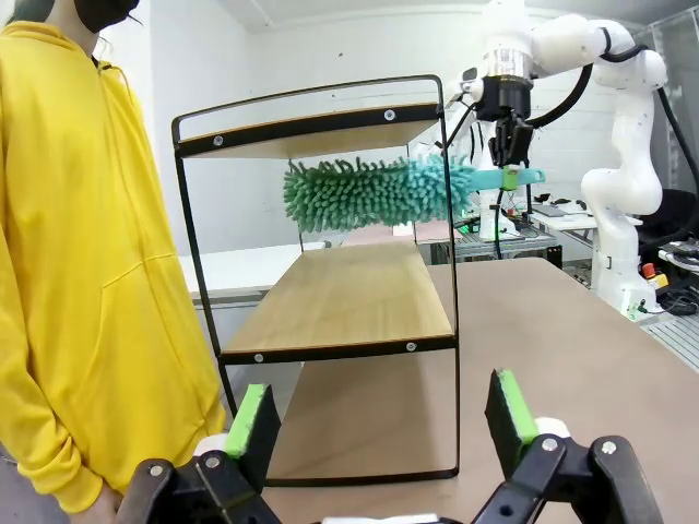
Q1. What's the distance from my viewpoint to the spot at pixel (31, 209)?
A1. 31.0 cm

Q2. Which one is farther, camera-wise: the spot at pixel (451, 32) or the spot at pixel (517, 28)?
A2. The spot at pixel (451, 32)

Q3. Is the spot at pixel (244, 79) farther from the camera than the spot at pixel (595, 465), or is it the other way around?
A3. The spot at pixel (244, 79)

